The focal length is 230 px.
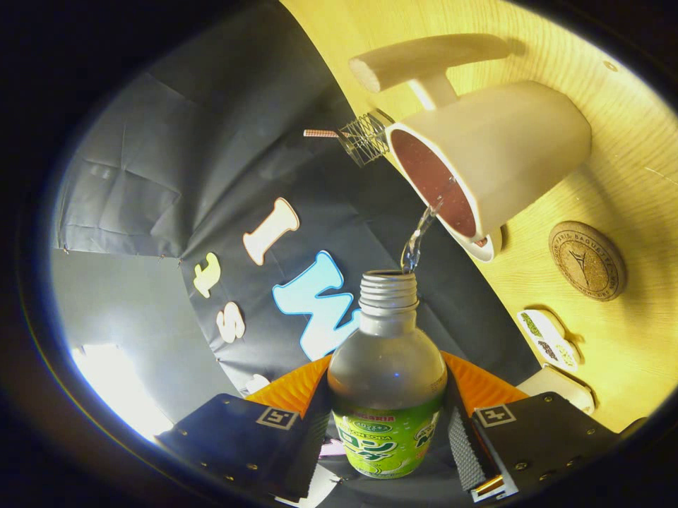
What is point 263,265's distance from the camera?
0.853 m

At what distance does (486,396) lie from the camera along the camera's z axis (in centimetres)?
6.6

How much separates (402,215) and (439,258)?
0.584 feet

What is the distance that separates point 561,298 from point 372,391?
256 mm

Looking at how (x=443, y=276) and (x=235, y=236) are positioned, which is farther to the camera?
(x=235, y=236)

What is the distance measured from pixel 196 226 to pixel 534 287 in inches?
50.13

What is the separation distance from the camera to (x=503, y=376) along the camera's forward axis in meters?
0.421

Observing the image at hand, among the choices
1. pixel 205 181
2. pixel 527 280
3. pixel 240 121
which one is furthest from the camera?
pixel 205 181

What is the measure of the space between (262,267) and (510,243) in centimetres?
80.5

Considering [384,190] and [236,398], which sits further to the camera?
[384,190]

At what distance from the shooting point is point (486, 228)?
9.4cm

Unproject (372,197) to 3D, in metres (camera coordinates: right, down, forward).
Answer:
(0.098, -0.202, 0.691)

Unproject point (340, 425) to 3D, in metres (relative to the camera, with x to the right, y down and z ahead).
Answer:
(-0.007, 0.112, 0.098)

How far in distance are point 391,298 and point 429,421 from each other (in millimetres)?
82

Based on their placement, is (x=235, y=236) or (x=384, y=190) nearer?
(x=384, y=190)

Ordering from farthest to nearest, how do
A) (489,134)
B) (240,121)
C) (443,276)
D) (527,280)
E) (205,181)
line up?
(205,181) → (240,121) → (443,276) → (527,280) → (489,134)

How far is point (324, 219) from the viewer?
75.5 cm

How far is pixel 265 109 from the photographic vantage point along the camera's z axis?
25.26 inches

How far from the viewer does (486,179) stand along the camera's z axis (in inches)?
3.06

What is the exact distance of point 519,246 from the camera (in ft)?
0.722

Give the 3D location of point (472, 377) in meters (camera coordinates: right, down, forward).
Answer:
(0.062, 0.071, 0.085)

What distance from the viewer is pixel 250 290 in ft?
2.858

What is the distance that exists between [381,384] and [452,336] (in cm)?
54.1
